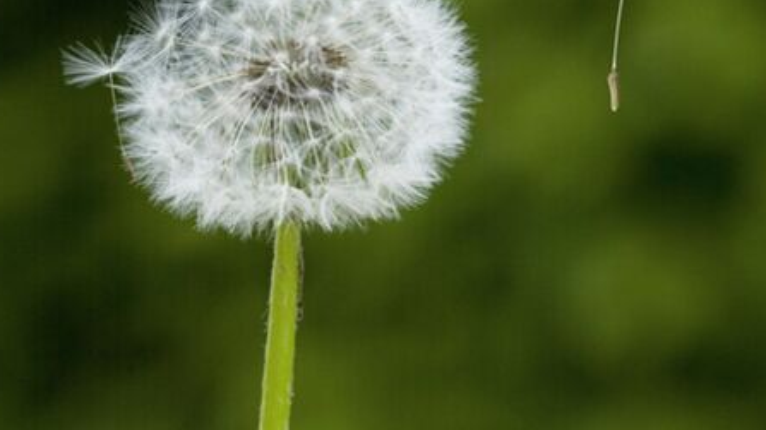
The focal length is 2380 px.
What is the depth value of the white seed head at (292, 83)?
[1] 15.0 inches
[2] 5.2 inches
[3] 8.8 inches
3
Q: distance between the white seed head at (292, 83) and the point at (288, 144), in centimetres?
0.6 centimetres
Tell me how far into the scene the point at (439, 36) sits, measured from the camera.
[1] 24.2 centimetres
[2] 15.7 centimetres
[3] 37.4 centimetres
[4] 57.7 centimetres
1
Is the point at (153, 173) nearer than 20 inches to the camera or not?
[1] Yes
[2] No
1
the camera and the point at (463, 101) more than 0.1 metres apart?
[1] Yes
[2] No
1
